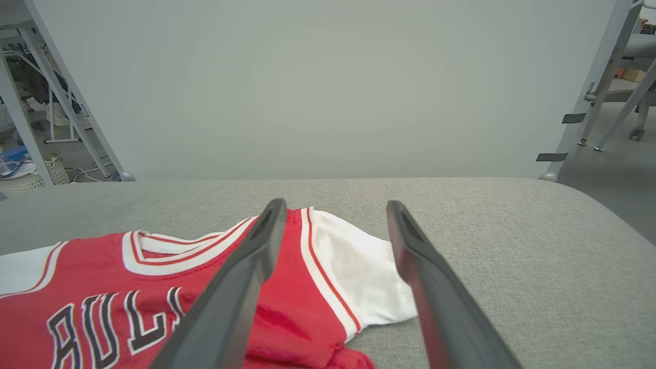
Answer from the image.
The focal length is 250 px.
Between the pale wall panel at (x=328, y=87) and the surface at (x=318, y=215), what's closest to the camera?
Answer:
surface at (x=318, y=215)
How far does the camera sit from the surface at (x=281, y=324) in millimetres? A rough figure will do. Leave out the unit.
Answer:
187
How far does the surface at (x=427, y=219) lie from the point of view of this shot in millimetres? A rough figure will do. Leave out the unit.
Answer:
305
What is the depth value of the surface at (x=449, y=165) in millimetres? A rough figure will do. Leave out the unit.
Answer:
608
